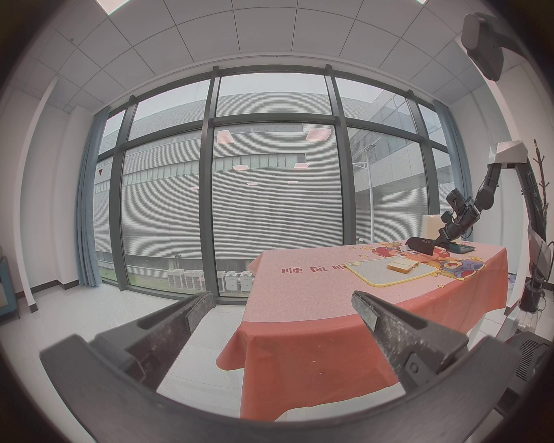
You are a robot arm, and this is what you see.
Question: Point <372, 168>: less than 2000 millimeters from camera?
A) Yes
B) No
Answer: A)

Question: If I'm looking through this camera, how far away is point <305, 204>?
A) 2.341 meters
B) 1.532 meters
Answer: B)

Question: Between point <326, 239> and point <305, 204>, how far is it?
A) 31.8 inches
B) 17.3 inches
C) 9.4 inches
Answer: B)

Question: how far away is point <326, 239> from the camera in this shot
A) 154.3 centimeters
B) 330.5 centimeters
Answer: A)

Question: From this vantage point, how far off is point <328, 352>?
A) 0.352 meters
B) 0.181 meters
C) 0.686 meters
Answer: B)

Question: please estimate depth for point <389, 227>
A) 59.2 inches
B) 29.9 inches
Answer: A)

